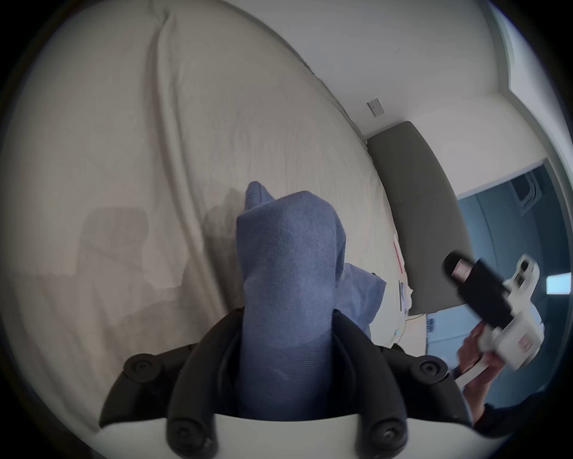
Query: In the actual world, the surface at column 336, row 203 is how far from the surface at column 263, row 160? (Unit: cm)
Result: About 17.7 cm
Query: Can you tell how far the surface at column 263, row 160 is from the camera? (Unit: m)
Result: About 0.188 m
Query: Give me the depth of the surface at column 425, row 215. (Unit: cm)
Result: About 86.8 cm
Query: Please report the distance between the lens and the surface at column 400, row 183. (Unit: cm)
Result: About 104.6 cm
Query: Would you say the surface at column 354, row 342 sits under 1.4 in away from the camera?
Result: Nope
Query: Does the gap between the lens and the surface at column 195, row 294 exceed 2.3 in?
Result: Yep
